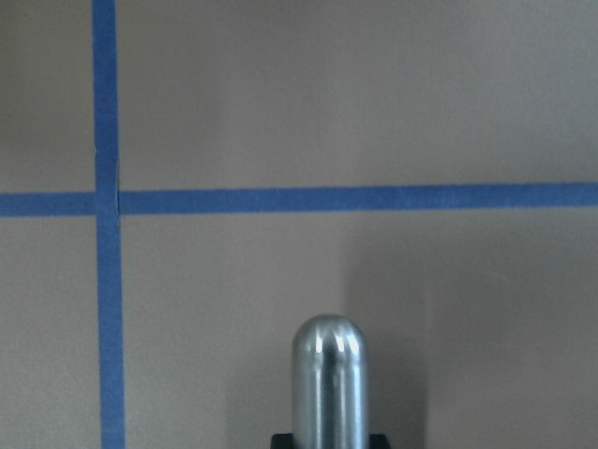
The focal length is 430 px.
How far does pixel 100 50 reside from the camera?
0.572ft

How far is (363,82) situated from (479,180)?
2.34 inches

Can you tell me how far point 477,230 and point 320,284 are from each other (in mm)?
66

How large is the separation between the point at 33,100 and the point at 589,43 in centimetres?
22.2

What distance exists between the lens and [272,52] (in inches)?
6.79

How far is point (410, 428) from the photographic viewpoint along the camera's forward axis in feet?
0.56

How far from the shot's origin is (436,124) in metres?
0.17

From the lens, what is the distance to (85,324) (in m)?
0.18

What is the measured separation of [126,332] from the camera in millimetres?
176

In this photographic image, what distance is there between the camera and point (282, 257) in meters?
0.17

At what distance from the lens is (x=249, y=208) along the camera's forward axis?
0.17m

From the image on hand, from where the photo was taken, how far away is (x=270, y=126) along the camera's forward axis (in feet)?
0.57

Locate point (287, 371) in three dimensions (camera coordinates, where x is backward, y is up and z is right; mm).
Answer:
(-174, -58, -5)

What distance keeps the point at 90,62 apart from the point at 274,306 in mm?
123

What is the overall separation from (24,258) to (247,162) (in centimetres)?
9.9

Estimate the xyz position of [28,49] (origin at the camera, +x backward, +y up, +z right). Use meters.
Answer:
(-0.175, 0.072, -0.110)

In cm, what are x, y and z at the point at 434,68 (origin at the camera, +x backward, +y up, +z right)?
(-17.1, 6.2, 5.3)

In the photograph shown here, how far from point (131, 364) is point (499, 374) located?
147 millimetres
